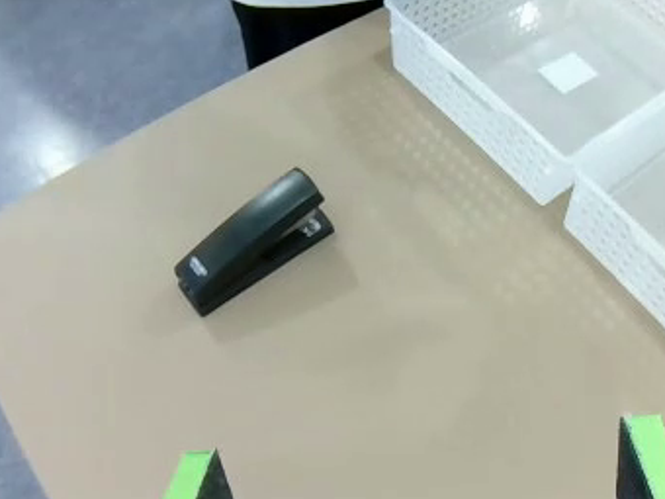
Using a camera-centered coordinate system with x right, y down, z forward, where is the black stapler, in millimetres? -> (-60, -17, 478)
